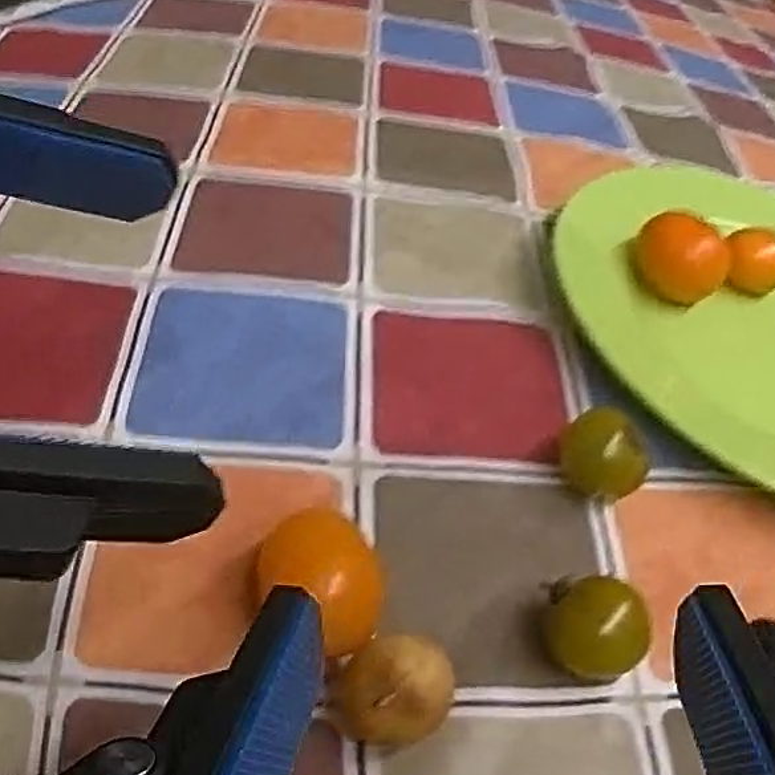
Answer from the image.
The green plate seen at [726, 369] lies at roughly 0.31 m from the camera.
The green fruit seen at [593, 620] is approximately 0.03 m in width.
